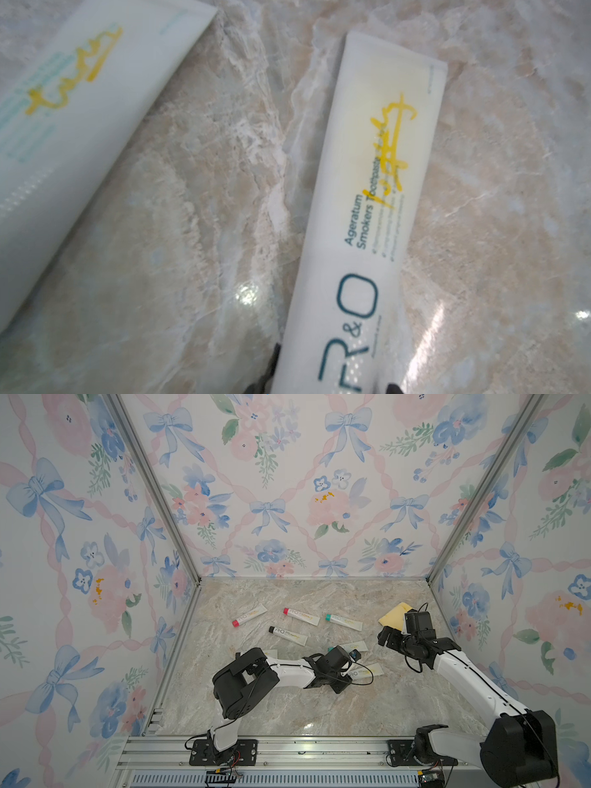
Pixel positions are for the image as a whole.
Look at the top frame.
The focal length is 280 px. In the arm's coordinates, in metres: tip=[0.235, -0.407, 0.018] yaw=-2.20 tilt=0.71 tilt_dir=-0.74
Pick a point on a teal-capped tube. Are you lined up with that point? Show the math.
Teal-capped tube: at (36, 153)
Going straight down, the gripper lands at: (327, 391)
Gap right in the image ≈ -0.088 m
Gap up in the image ≈ 0.068 m
Image right, in the arm's axes = (cos(yaw), sin(yaw)) = (cos(-2.20), sin(-2.20)) = (-0.589, -0.808)
Image up, in the arm's axes = (-sin(yaw), cos(yaw)) = (0.808, -0.589)
Move = gap right * image right + gap up * image up = -0.088 * (-0.589, -0.808) + 0.068 * (0.808, -0.589) = (0.107, 0.031) m
Target = tip + move = (0.235, -0.407) + (0.107, 0.031) = (0.342, -0.376) m
Distance to move = sqrt(0.107^2 + 0.031^2) = 0.111 m
Lined up (within 0.02 m)? 0.111 >= 0.02, so no
